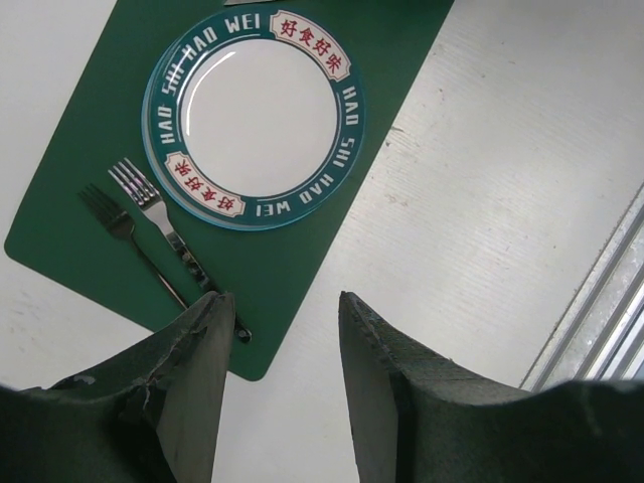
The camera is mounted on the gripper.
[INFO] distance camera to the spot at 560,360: 447 millimetres
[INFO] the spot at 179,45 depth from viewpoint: 397 millimetres
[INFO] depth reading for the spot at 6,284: 409 millimetres
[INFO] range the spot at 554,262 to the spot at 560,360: 98 millimetres
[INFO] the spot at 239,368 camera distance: 426 millimetres
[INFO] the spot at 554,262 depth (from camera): 442 millimetres
